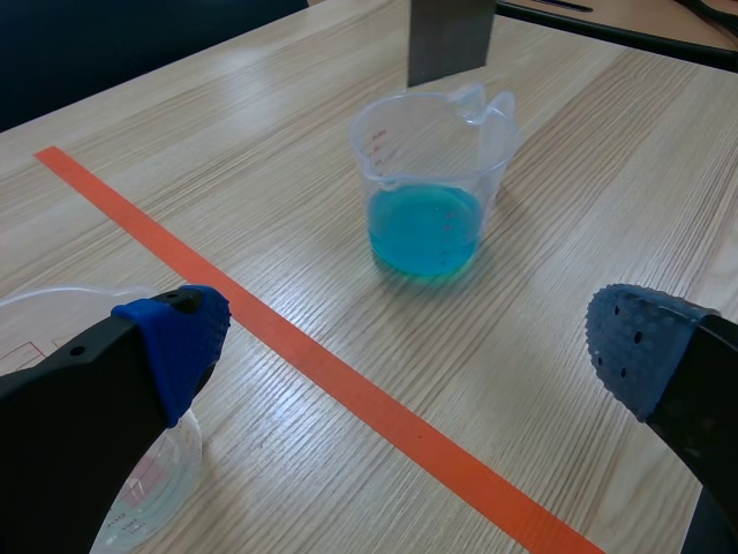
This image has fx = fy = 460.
The liquid at (423, 225) measures 6.7 cm across.
The depth at the liquid at (423, 225) is 25.8 cm.
